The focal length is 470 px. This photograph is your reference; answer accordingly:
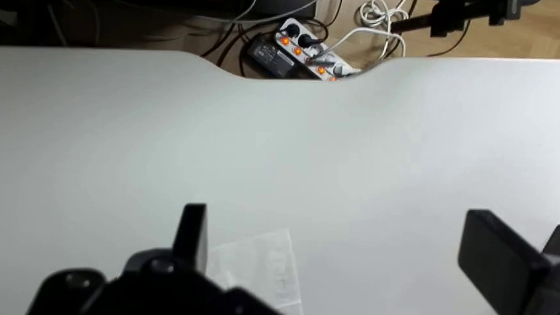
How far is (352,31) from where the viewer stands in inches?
53.94

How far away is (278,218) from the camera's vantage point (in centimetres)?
59.9

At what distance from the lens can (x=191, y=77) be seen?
545 mm

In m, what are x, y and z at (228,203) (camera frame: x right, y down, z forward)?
(-0.063, 0.057, 0.579)

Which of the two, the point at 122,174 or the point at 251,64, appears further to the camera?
the point at 251,64

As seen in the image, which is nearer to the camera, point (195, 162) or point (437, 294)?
point (195, 162)

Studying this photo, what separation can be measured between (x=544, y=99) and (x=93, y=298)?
0.710 m

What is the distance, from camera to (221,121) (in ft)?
1.843

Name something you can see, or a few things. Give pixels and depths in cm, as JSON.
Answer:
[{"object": "power strip", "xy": [313, 52], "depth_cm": 128.7}]

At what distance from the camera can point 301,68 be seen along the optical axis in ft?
4.202

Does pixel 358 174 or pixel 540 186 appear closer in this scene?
pixel 358 174

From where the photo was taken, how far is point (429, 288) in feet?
2.203

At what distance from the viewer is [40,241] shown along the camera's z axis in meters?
0.522

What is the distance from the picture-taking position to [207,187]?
1.864 ft

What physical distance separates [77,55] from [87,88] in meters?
0.038

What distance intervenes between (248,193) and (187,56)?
179 millimetres

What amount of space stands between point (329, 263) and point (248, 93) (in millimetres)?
247

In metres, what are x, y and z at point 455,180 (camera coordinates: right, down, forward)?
(0.237, 0.031, 0.660)
